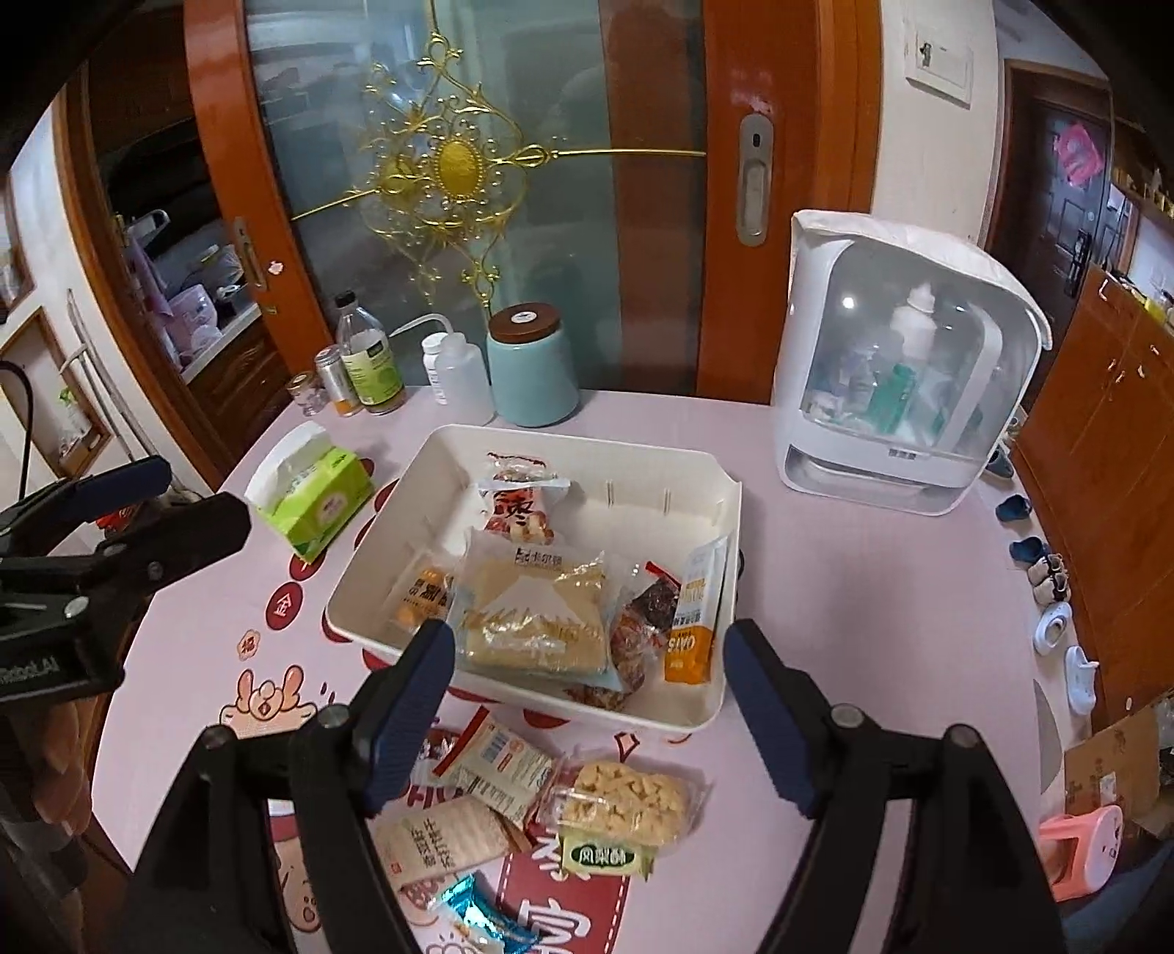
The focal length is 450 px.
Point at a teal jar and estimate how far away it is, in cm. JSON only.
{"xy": [532, 369], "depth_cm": 51.0}
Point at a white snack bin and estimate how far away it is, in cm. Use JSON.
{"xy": [637, 501], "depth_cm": 46.6}
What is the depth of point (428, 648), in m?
0.101
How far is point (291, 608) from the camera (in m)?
0.423
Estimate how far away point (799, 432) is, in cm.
40.2
